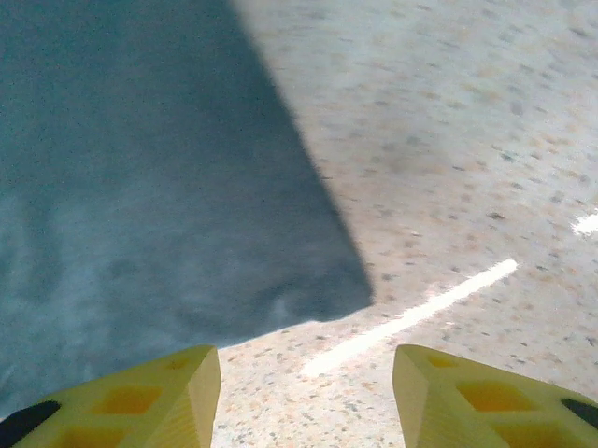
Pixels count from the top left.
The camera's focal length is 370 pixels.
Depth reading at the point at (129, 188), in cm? The point at (129, 188) sits about 17.9 cm away.
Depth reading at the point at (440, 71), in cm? That's 13.0 cm.
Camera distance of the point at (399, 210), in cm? 15.0 cm or so.
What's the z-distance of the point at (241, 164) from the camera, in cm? About 16.1 cm.
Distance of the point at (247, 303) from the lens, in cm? Maybe 18.3 cm.
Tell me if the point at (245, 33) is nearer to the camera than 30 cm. Yes
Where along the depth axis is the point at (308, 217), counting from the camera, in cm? Looks like 16.1 cm.
